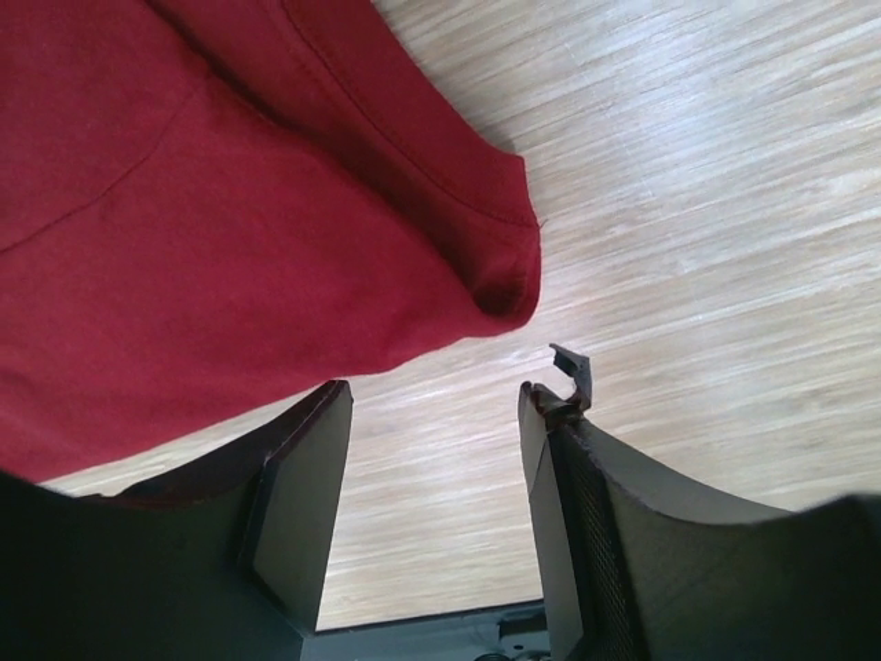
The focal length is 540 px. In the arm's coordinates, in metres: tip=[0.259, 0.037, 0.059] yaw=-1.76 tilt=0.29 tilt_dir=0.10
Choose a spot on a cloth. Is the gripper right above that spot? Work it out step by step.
Cloth: pixel (252, 210)
Going straight down, the gripper lands at: (444, 317)
Error right in the picture ≈ -0.061 m
Error up in the picture ≈ 0.035 m
Picture right, in the arm's axes = (cos(yaw), sin(yaw)) = (cos(-1.76), sin(-1.76)) = (-0.188, -0.982)
Picture up, in the arm's axes = (-sin(yaw), cos(yaw)) = (0.982, -0.188)
Move = error right · picture right + error up · picture up = -0.061 · (-0.188, -0.982) + 0.035 · (0.982, -0.188) = (0.046, 0.053) m
Target = tip + move = (0.259, 0.037) + (0.046, 0.053) = (0.305, 0.090) m
Distance to move = √(0.046² + 0.053²) = 0.070 m
Lined up (within 0.02 m)? 0.070 ≥ 0.02, so no
